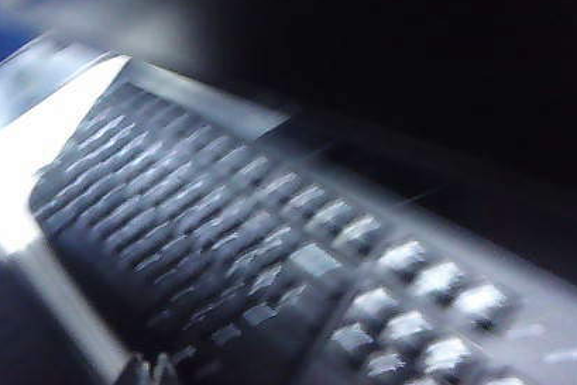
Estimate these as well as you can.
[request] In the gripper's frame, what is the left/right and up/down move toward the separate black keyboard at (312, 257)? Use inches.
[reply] Aligning the claw with the separate black keyboard at (312, 257) in the end effector's frame takes 2.3 inches to the right and 5.9 inches down.
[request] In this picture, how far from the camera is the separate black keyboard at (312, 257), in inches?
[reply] It's about 12.7 inches away.
